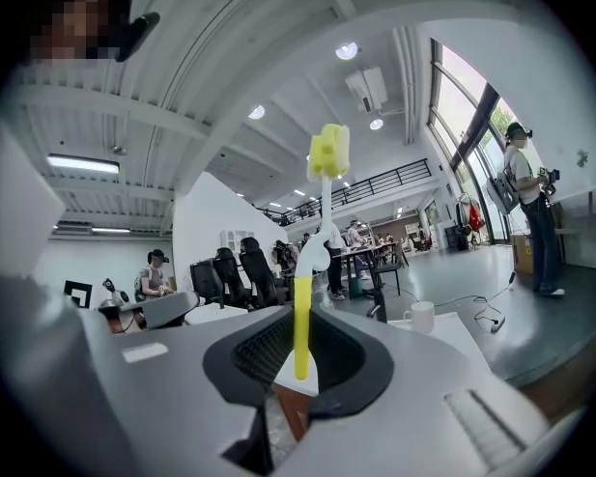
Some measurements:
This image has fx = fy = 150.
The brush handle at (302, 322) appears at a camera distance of 104 millimetres.
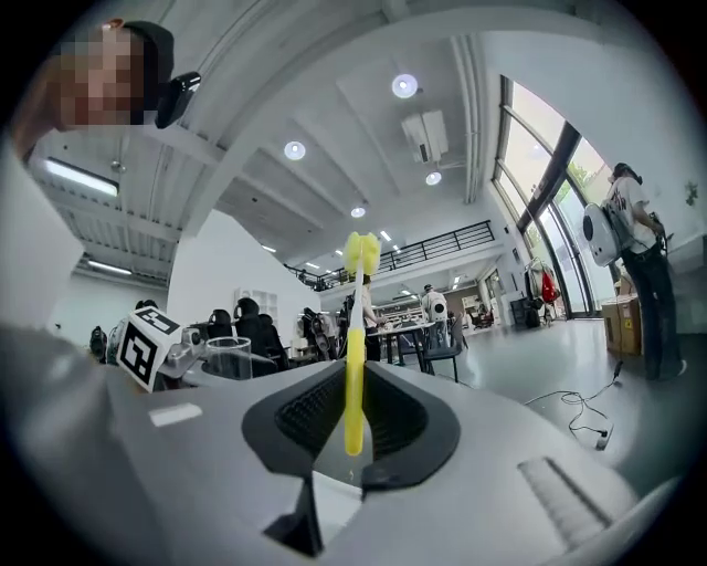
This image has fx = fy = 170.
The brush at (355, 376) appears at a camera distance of 105 millimetres.
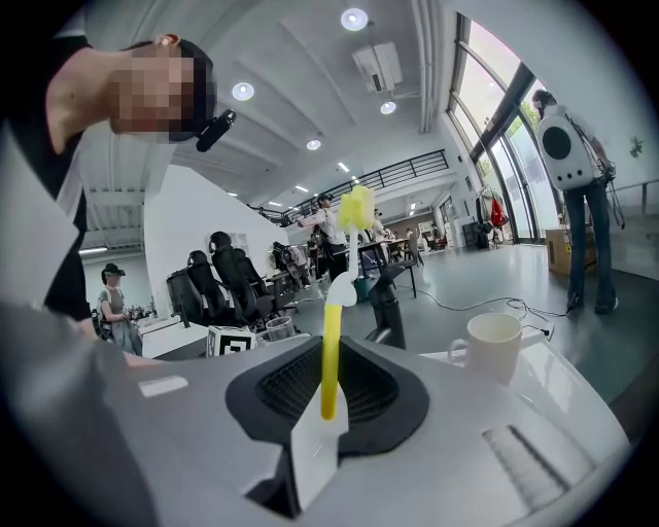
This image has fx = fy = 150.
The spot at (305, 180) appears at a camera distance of 7068 millimetres.
